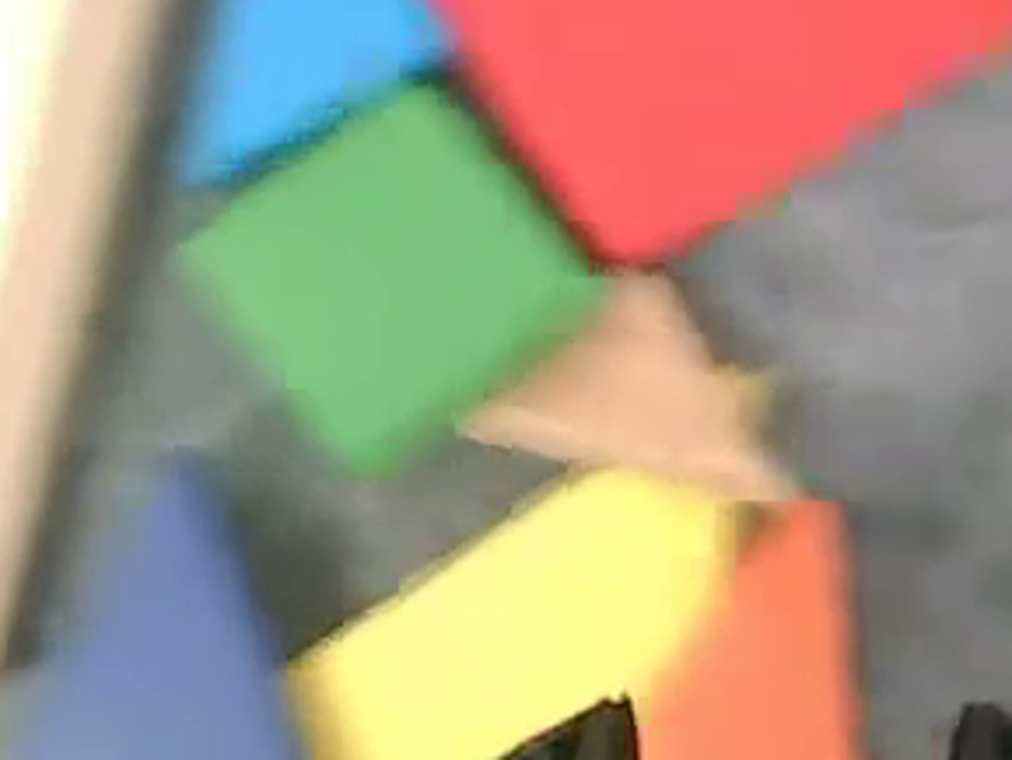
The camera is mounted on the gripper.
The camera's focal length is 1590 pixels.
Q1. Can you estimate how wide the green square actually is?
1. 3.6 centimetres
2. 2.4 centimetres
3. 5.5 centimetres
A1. 1

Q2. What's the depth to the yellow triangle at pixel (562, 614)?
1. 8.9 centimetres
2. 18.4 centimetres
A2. 2

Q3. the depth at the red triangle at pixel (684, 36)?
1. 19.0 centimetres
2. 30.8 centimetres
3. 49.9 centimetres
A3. 1

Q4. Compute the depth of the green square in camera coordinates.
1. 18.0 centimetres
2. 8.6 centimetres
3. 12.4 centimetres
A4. 1

